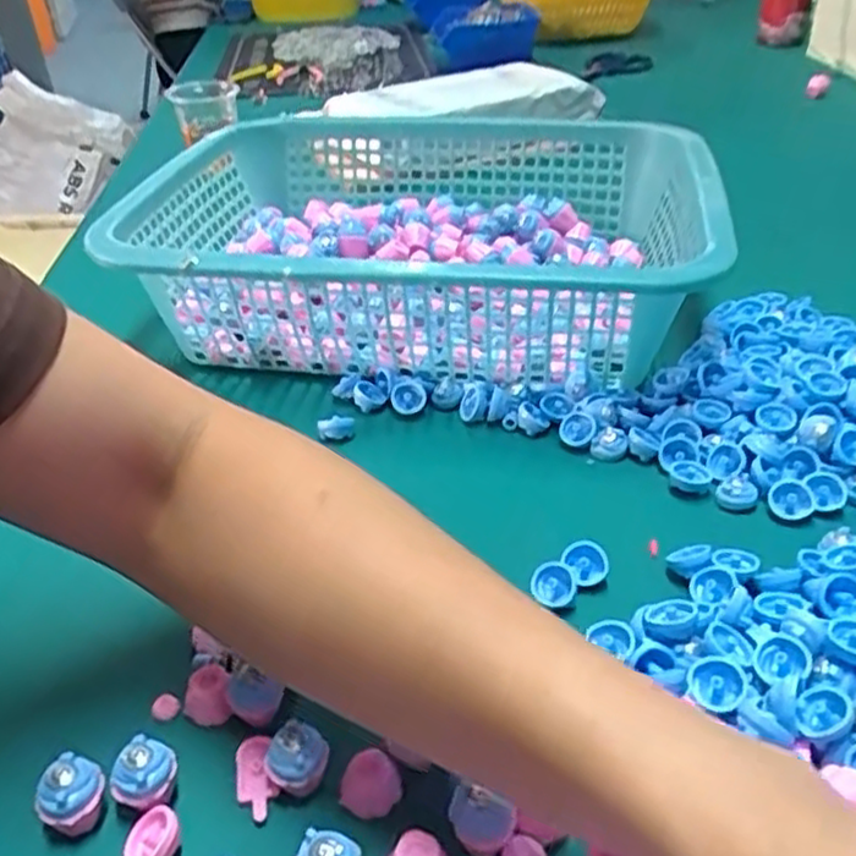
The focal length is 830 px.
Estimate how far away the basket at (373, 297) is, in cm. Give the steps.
Edges: (85, 248), (738, 257)
Physical size ≈ 42.3 cm
Size in pixels = √((738 − 85)² + (257 − 248)²) = 653 px
Depth = focal length × physical size / size in pixels = 830 × 42.3 / 653 = 53.8 cm
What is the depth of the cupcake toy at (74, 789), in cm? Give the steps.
Edges: (69, 751), (69, 837)
Physical size ≈ 2.8 cm
Size in pixels = 837 − 751 = 86 px
Depth = focal length × physical size / size in pixels = 830 × 2.8 / 86 = 27.0 cm
